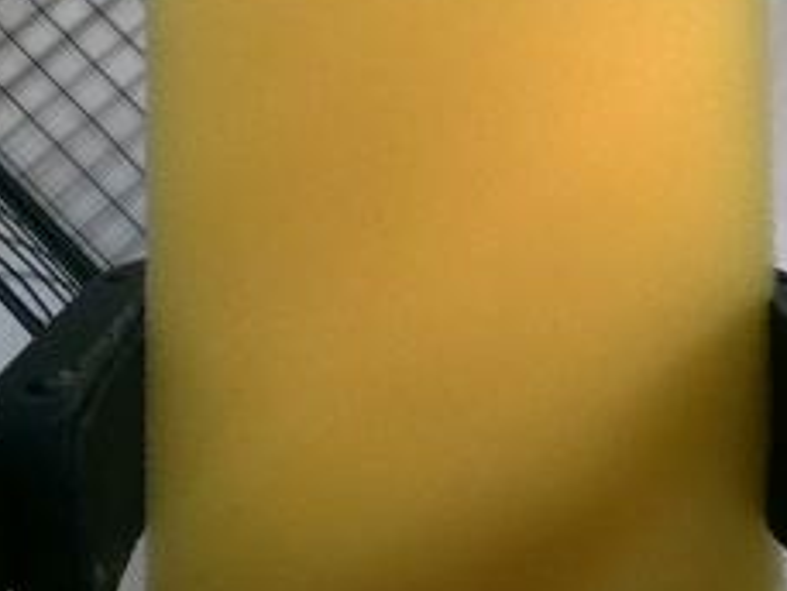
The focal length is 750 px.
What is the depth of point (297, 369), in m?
0.076
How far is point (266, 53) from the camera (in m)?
0.075
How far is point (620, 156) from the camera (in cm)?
7.7
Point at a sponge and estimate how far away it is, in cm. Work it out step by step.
Pixel: (455, 266)
Endpoints: (149, 274), (771, 274)
Size in the image = 771 - 149 = 622 px
Real size: about 6.6 cm
Distance from the camera = focal length * real size / size in the image = 750 * 6.6 / 622 = 8.0 cm
